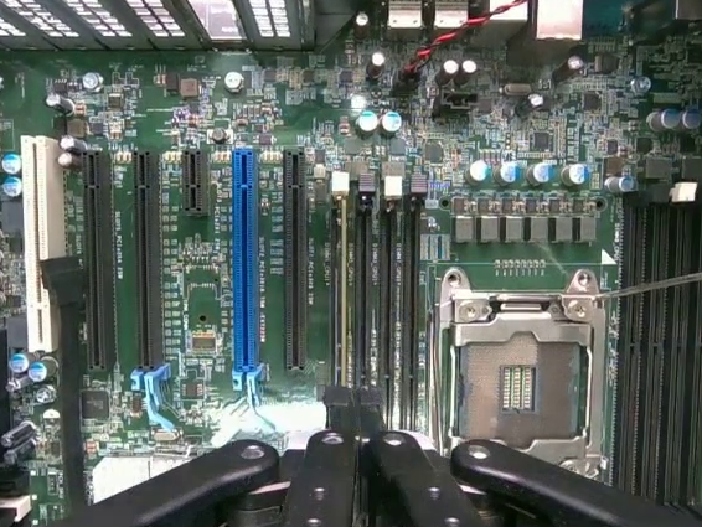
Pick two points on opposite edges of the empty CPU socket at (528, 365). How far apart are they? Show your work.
True size ≈ 6.6 cm
Endpoints: (453, 364), (603, 367)
Size in pixels = √((603 − 453)² + (367 − 364)²) = 150 px
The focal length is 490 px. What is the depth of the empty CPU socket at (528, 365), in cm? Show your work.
Depth = focal length × true size / size in pixels = 490 × 6.6 / 150 = 21.6 cm
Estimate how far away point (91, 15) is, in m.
0.171
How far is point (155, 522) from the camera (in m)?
0.078
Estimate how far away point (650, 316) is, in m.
0.206
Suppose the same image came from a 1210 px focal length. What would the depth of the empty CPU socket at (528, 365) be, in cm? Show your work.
Depth = focal length × true size / size in pixels = 1210 × 6.6 / 150 = 53.2 cm
